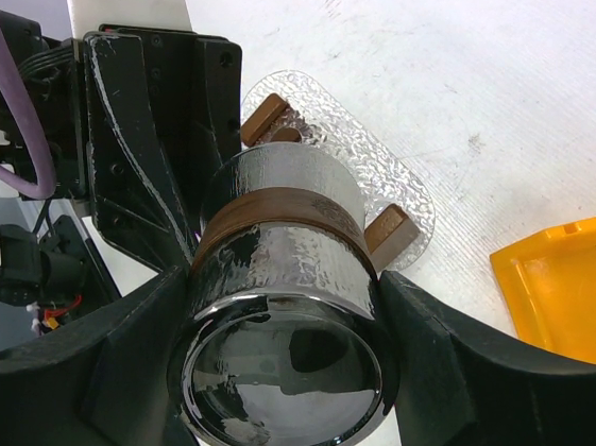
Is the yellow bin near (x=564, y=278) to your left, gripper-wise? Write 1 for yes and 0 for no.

0

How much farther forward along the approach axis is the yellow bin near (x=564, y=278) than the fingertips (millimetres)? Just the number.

112

